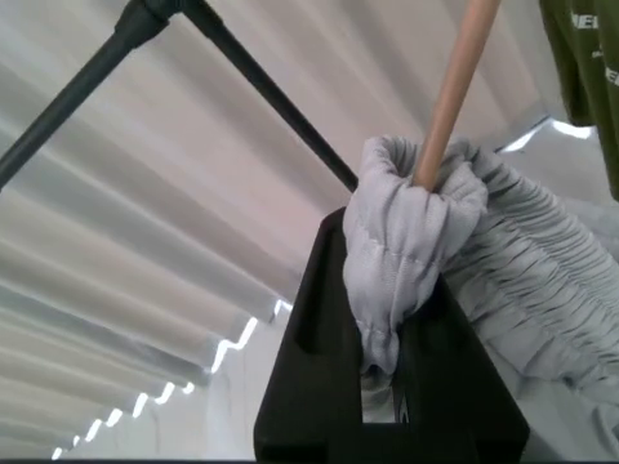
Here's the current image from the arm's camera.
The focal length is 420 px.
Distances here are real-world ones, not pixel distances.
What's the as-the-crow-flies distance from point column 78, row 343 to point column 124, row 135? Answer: 3.0 ft
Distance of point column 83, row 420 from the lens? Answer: 6.8 ft
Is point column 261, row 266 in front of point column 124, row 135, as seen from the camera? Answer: no
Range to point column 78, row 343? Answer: 5.4 ft
